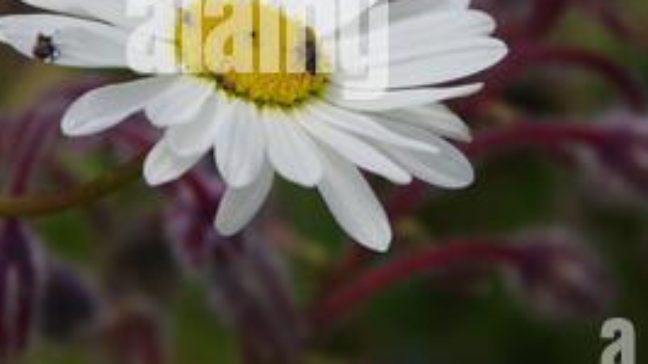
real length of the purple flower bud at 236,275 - 22 millimeters.
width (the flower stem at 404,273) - 2 millimeters.
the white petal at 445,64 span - 16 millimeters.
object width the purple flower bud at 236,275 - 8 millimeters.
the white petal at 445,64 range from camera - 271 millimeters.
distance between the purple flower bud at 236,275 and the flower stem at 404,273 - 22 millimeters.
